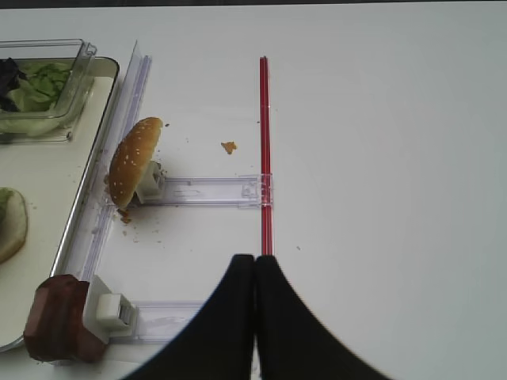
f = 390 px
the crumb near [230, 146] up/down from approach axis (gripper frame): 0.06 meters down
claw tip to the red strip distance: 0.44 meters
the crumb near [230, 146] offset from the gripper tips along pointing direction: 0.33 meters
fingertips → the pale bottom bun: 0.34 meters
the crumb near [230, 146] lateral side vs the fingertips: Left
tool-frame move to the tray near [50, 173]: 0.22 meters left; 0.08 meters down; 0.30 meters forward
